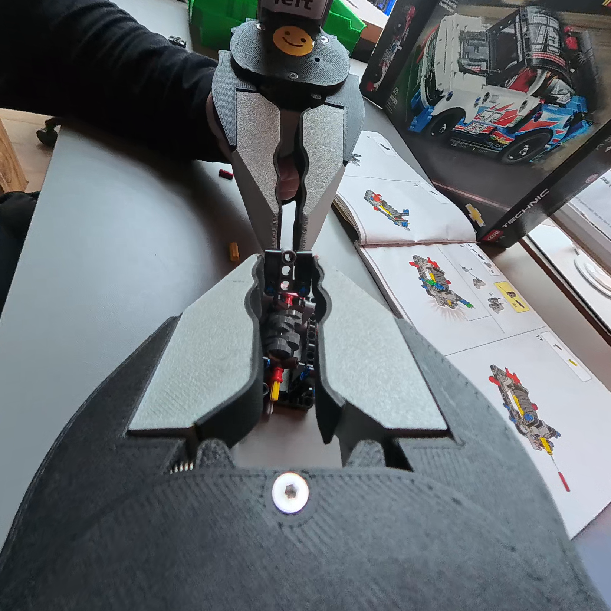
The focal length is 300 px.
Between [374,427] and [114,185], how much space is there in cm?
29.1

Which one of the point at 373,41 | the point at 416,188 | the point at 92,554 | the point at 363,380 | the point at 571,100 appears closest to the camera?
the point at 92,554

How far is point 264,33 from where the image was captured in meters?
0.171

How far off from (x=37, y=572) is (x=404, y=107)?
0.674 m

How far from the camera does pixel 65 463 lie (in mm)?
56

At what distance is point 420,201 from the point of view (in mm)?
407

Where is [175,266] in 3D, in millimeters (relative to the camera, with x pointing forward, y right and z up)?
(226, -103, 32)

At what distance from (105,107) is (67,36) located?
5.5 centimetres

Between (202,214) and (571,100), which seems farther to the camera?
(571,100)

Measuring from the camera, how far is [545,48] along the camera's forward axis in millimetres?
335

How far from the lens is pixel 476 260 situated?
0.379 meters

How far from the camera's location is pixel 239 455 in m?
0.175

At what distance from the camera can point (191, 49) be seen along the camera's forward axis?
455mm

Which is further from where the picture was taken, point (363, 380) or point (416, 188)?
point (416, 188)

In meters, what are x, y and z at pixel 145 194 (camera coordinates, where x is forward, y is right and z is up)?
(0.254, -0.144, 0.100)

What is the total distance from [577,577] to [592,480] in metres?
0.285

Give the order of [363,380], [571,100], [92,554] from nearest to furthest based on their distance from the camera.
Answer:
[92,554]
[363,380]
[571,100]

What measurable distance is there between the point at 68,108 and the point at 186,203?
15.6 centimetres

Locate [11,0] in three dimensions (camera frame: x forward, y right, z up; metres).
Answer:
(0.212, -0.238, 0.247)

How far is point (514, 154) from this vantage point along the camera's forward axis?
36.4 cm

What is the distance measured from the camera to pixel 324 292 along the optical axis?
0.108m

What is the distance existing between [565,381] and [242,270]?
0.345 metres

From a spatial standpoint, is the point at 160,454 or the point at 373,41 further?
the point at 373,41
